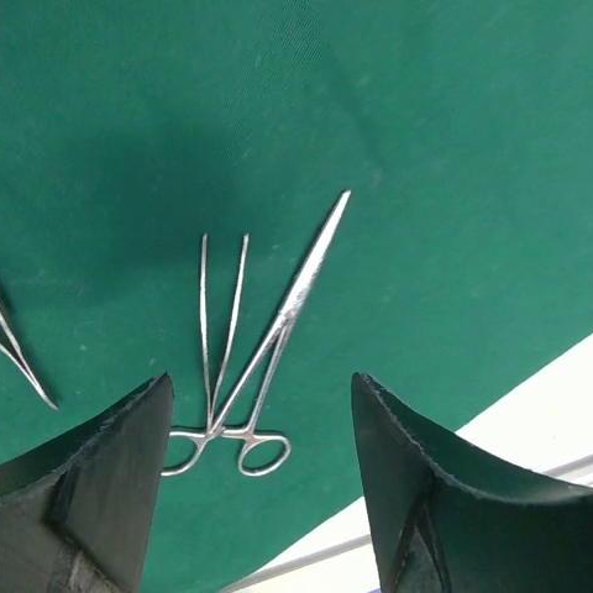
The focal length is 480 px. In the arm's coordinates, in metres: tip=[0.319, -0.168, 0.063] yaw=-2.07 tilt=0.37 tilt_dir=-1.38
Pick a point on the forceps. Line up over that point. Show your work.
Forceps: at (268, 370)
Spot straight below the gripper: (230, 294)
Offset right in the picture ≈ 0.015 m
Offset up in the picture ≈ -0.043 m
Picture right, in the arm's axes = (cos(yaw), sin(yaw)) = (cos(-2.07), sin(-2.07)) = (-0.479, -0.878)
Picture up, in the arm's axes = (-sin(yaw), cos(yaw)) = (0.878, -0.479)
Move = offset right · picture right + offset up · picture up = 0.015 · (-0.479, -0.878) + (-0.043) · (0.878, -0.479) = (-0.045, 0.007) m
Target = tip + move = (0.319, -0.168) + (-0.045, 0.007) = (0.274, -0.161) m
Length of the move = √((-0.045)² + 0.007²) = 0.046 m
Lined up to begin with (within 0.02 m)? 0.046 ≥ 0.02, so no
